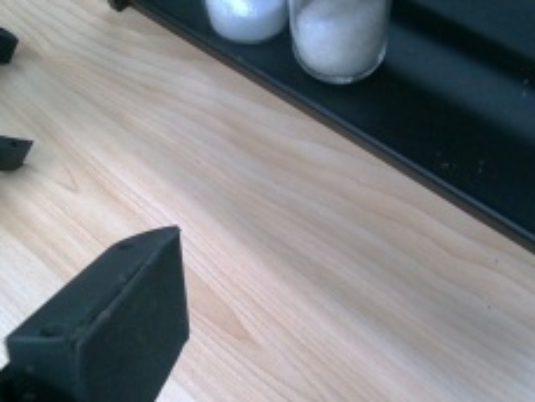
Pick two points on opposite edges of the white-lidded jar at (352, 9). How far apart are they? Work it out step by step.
Actual span ≈ 5.5 cm
Edge pixels: (290, 9), (388, 9)
Span in the image = 388 - 290 = 98 px
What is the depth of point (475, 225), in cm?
29.6
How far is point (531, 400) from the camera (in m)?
0.252
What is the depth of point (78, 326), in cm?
6.4
